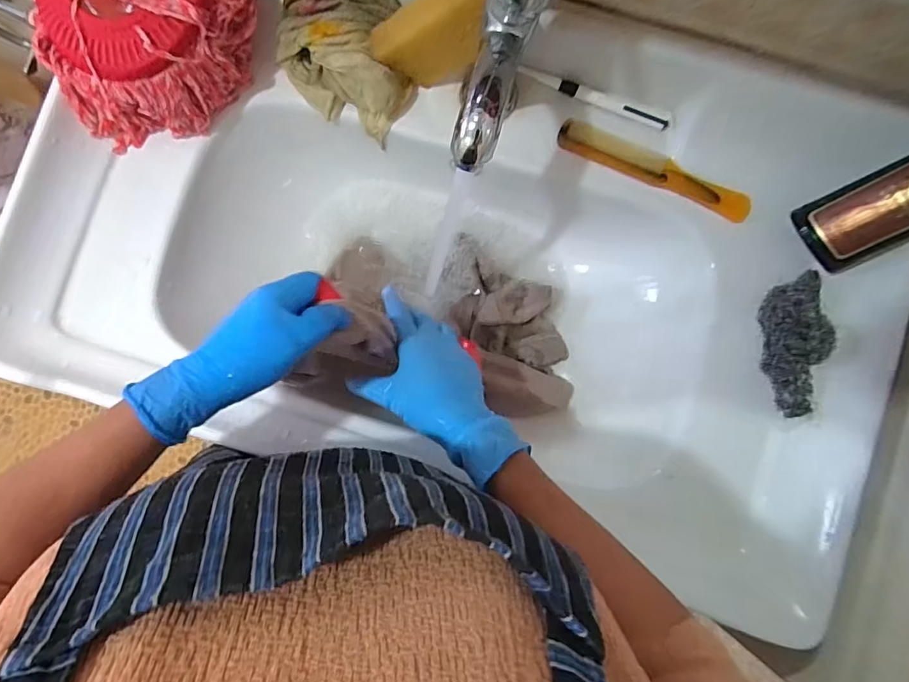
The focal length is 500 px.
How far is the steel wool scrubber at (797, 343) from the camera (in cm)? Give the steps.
Endpoints: (796, 277), (804, 416)
True size ≈ 12.8 cm
Size in pixels = √((804 - 796)² + (416 - 277)²) = 139 px
Depth = focal length · true size / size in pixels = 500 · 12.8 / 139 = 46.0 cm
